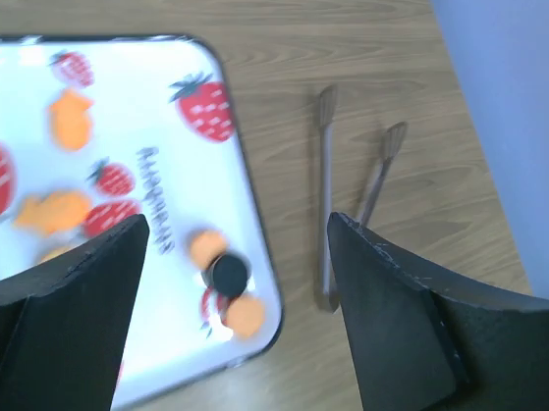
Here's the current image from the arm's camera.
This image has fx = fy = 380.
Which direction, right or left, would you tug the white tray @ 3,81 to get it nearer the middle of the image?
Right.
Should someone behind the camera, looking the same way, grab the white tray @ 3,81 with their left or right hand if they want to reach across their body?
Right.
